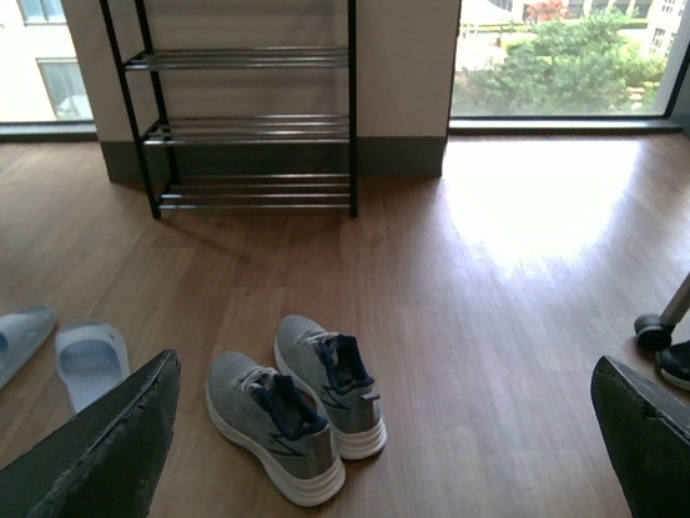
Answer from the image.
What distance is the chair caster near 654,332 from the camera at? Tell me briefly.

Estimated at 82.4 centimetres.

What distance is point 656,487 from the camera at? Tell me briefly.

Estimated at 8.0 centimetres.

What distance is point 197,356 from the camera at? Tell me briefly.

Estimated at 81.4 centimetres.

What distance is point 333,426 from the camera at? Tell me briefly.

Estimated at 67.4 centimetres.

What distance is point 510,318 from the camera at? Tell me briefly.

Estimated at 89.4 centimetres.

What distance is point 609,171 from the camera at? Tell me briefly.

Estimated at 144.8 centimetres.

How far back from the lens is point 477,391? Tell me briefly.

About 75.8 centimetres from the camera.

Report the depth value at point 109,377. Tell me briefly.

74.9 centimetres or so.

